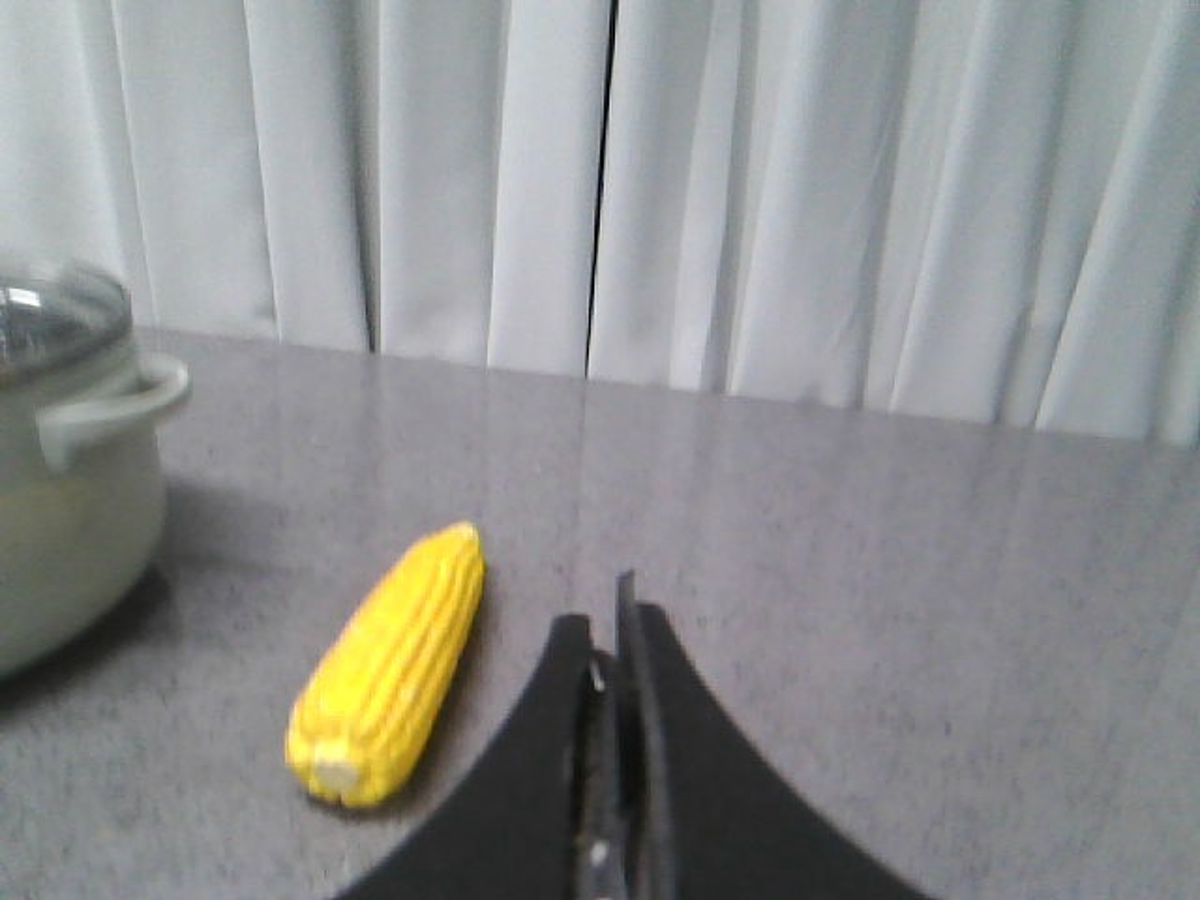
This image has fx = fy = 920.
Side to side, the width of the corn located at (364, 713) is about 4.8 cm.
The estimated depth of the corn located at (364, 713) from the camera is 34.0 cm.
